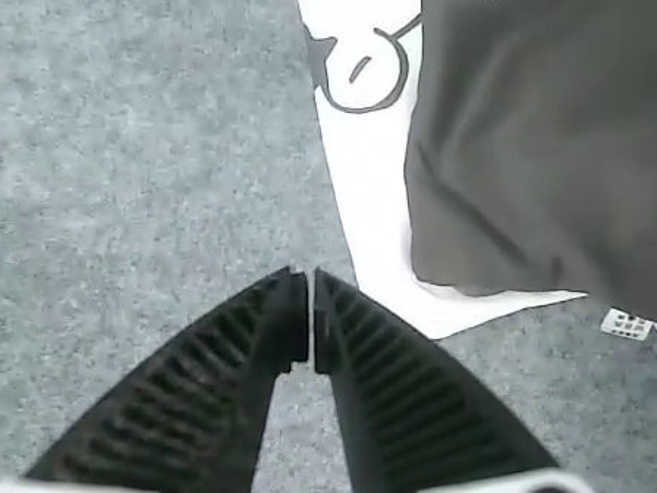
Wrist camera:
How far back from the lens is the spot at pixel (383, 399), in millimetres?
Approximately 101 millimetres

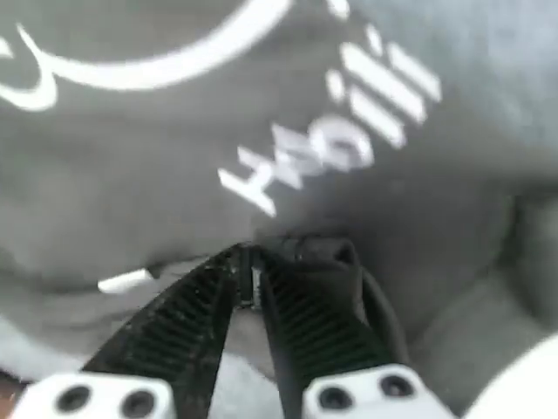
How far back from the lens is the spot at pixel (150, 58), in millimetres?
Approximately 103 millimetres

